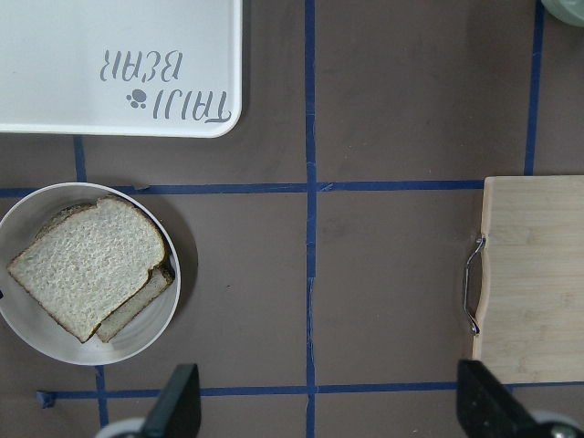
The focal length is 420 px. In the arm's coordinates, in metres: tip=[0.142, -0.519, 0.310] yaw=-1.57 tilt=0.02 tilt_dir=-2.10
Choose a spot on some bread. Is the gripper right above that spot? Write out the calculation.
Bread: pixel (92, 259)
Going straight down, the gripper lands at: (301, 243)
Offset right in the image ≈ -0.213 m
Offset up in the image ≈ -0.007 m
Image right, in the arm's axes = (cos(yaw), sin(yaw)) = (cos(-1.57), sin(-1.57)) = (0.001, -1.000)
Image up, in the arm's axes = (-sin(yaw), cos(yaw)) = (1.000, 0.001)
Move = offset right * image right + offset up * image up = -0.213 * (0.001, -1.000) + (-0.007) * (1.000, 0.001) = (-0.007, 0.213) m
New position = tip + move = (0.142, -0.519) + (-0.007, 0.213) = (0.135, -0.306) m
Length of the move = sqrt((-0.007)^2 + 0.213^2) = 0.213 m
Lined up (within 0.02 m)? 0.213 >= 0.02, so no
